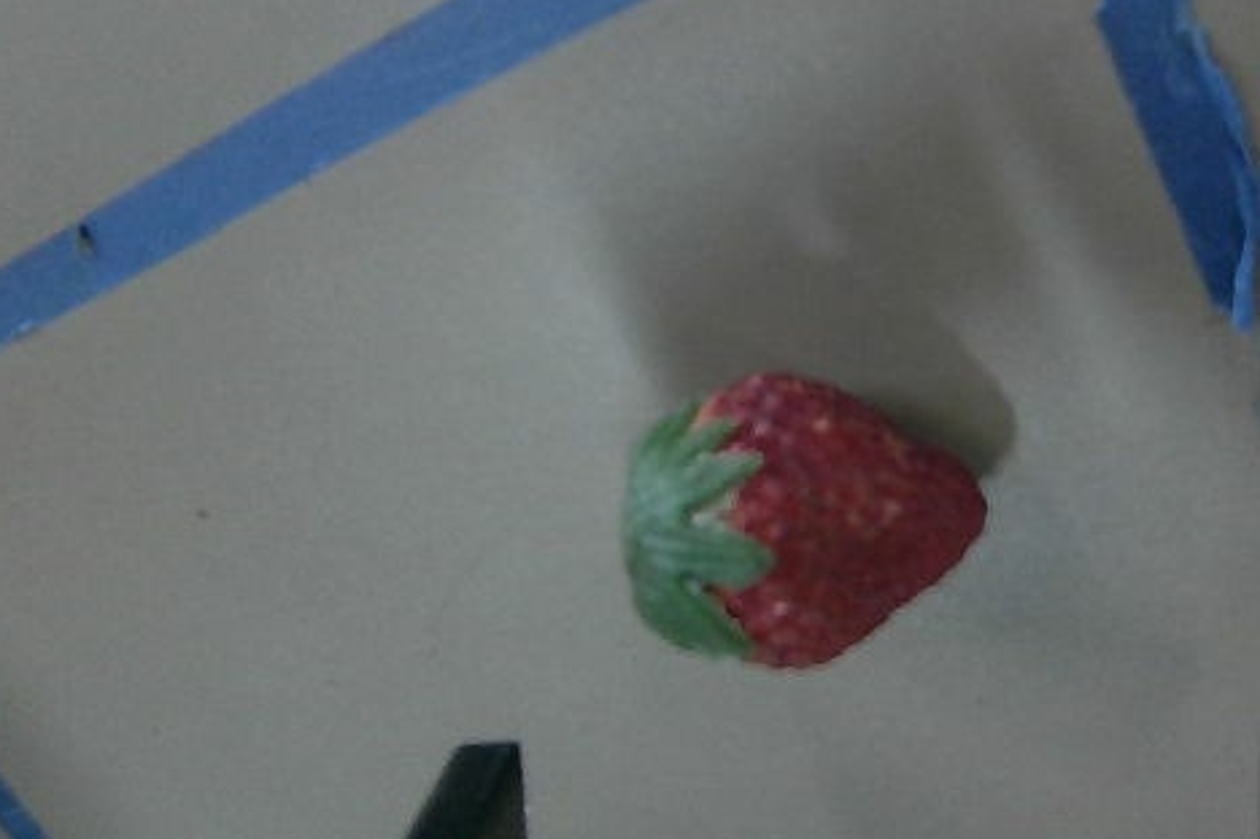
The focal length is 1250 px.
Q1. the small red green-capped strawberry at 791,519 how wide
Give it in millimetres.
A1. 36 millimetres, roughly.

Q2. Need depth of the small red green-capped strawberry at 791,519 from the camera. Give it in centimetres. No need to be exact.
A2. I'd say 14 centimetres.

